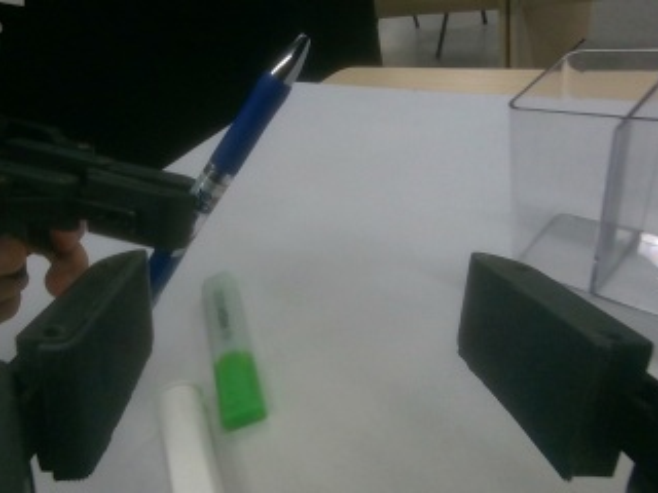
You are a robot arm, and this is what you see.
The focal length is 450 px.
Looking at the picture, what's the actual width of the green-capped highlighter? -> That'd be about 2.3cm.
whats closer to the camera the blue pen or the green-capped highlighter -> Should be the blue pen.
